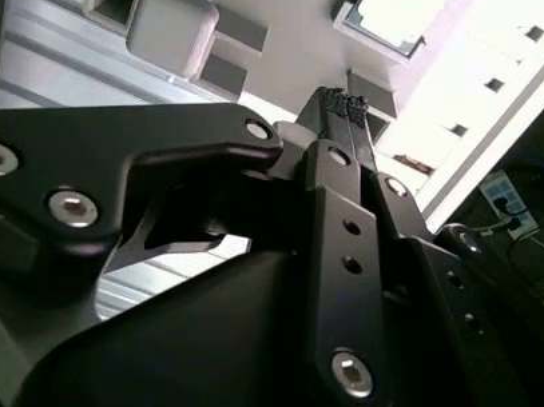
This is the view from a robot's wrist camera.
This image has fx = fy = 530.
the spot at pixel column 137, row 15 depth value ... 20.3 centimeters
the spot at pixel column 55, row 63 depth value ... 37.4 centimeters
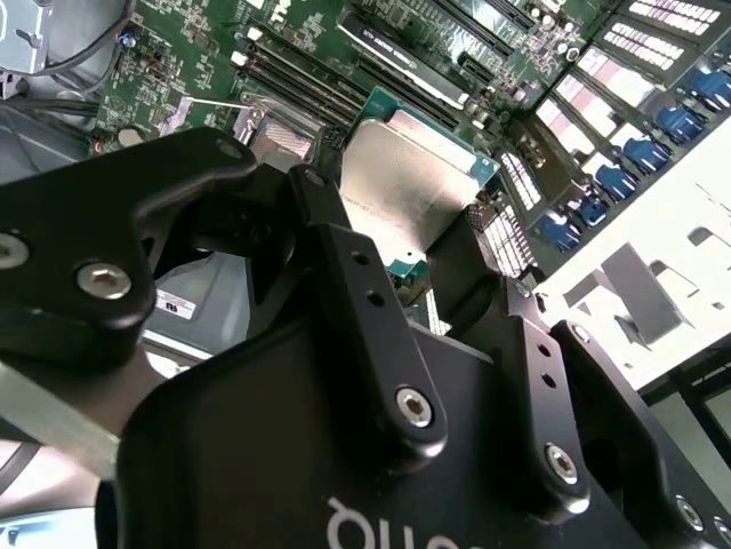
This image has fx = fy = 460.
the spot at pixel column 119, row 47 depth value ... 32.2 centimeters
the spot at pixel column 206, row 392 depth value ... 6.2 centimeters
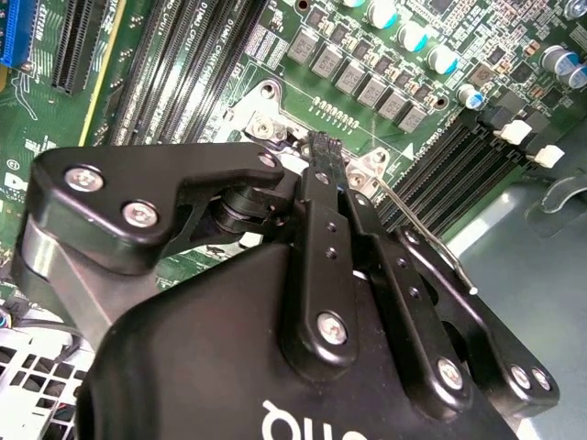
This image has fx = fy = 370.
the spot at pixel column 178, row 370 depth value ... 5.5 centimeters
the spot at pixel column 134, row 87 depth value ... 14.1 centimeters
